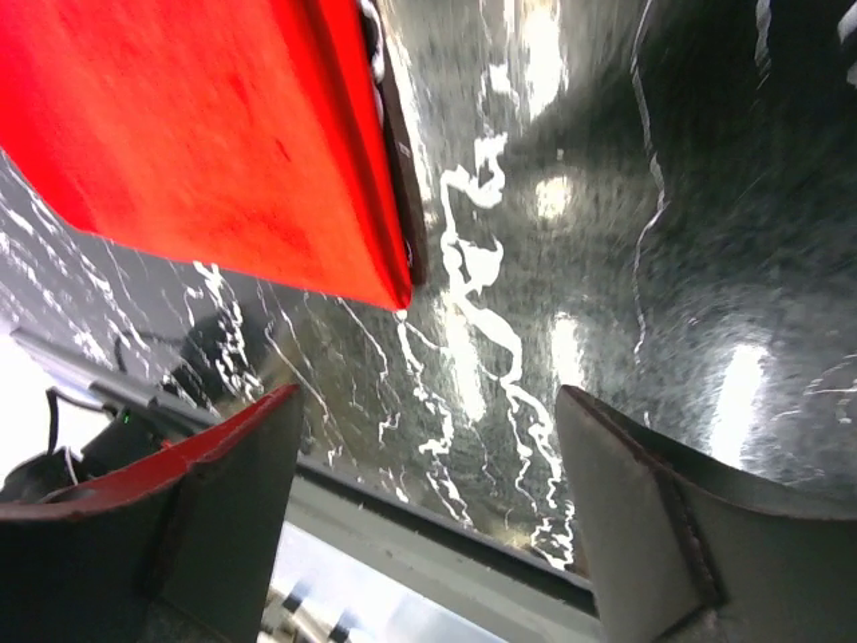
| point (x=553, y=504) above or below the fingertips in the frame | below |
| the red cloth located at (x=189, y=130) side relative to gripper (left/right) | left |
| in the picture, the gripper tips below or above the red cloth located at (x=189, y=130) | below |
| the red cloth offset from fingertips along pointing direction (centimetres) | 9.3 |
